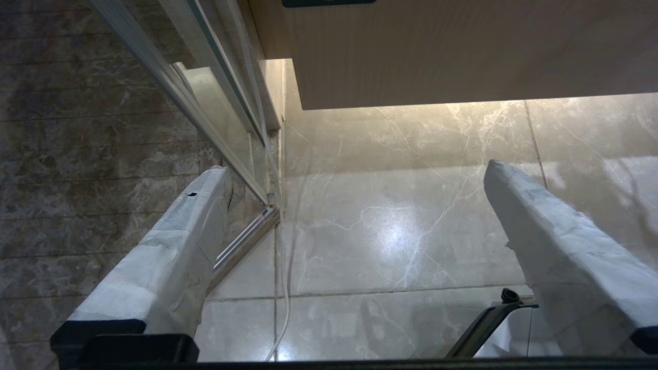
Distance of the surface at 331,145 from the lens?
27.0 in
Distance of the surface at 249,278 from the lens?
23.6 in
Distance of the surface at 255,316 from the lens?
22.9 in
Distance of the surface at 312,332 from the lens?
22.6 in
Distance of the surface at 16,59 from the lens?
28.2 in
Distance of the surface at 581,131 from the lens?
27.4 in
